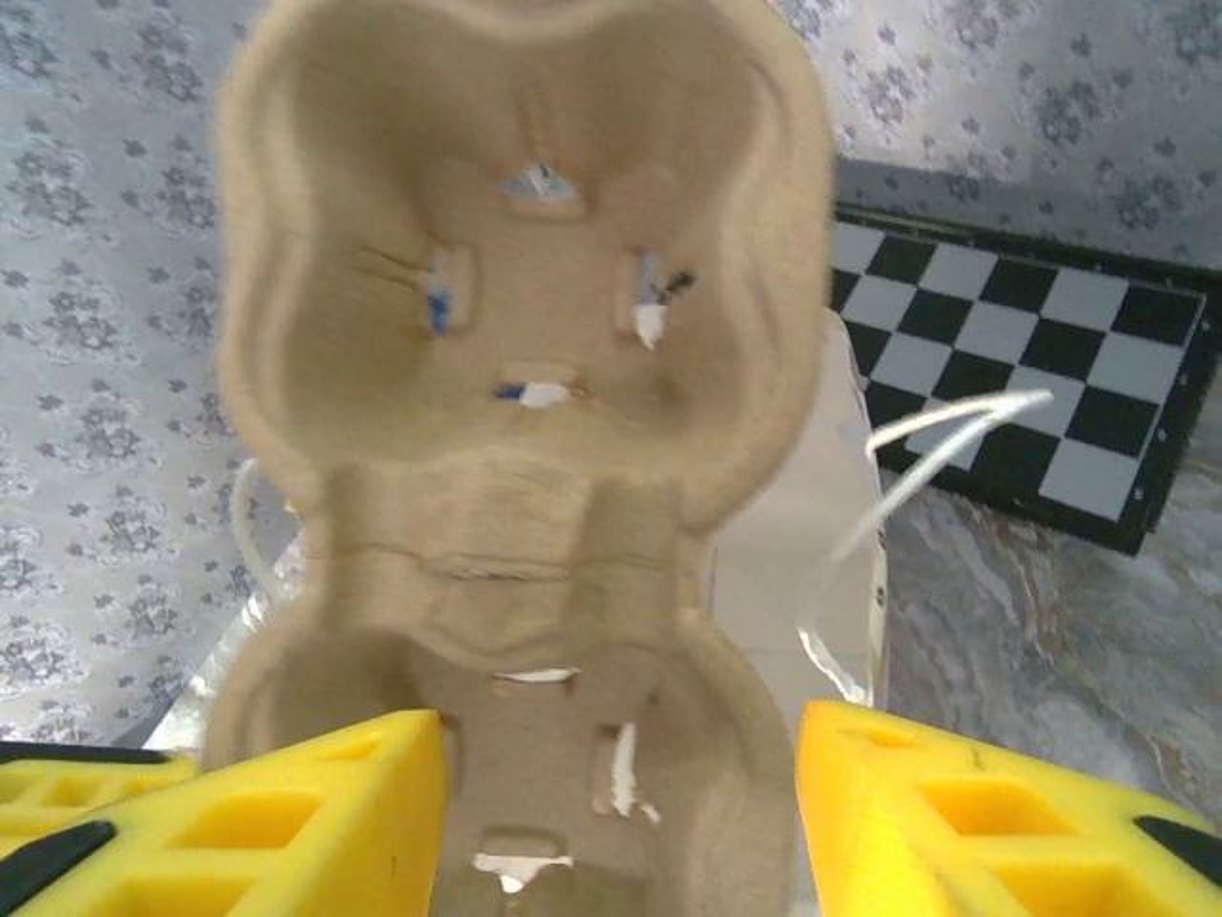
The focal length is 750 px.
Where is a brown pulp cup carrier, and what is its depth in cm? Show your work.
Pixel: (489, 535)
Edges: (252, 450), (779, 462)
Size in pixels = sqrt((779 - 252)^2 + (462 - 450)^2) = 527 px
True size: about 9.0 cm
Distance from the camera = focal length * true size / size in pixels = 750 * 9.0 / 527 = 12.8 cm
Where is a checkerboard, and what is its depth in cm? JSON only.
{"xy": [957, 314], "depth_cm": 49.8}
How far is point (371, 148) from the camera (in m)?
0.14
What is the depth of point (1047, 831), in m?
0.07
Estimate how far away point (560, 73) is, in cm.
13.6
